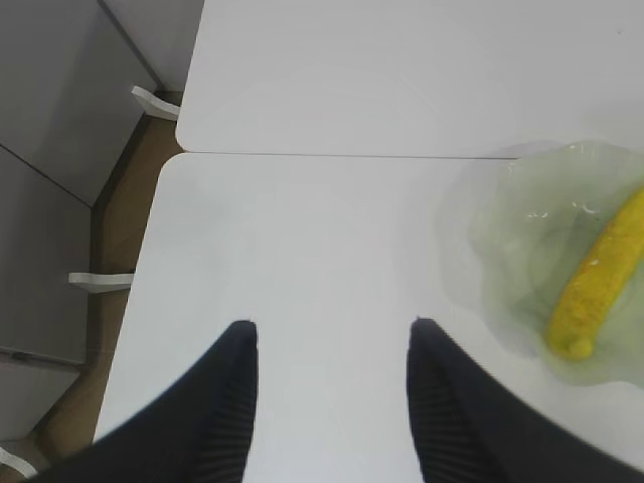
The depth gap between the banana at pixel 604,282 and the farther floor at pixel 111,231 is 93.3 cm.
In camera coordinates, the plate at pixel 504,221 has a depth of 47.4 cm.
From the look of it, the point at 641,311 is 43.9 cm from the camera.
Of the two, the point at 420,39 and the point at 252,386, the farther is the point at 420,39.
The image puts the point at 394,27 at a depth of 59.2 cm.
The point at 514,173 sits 47.3 cm from the camera.
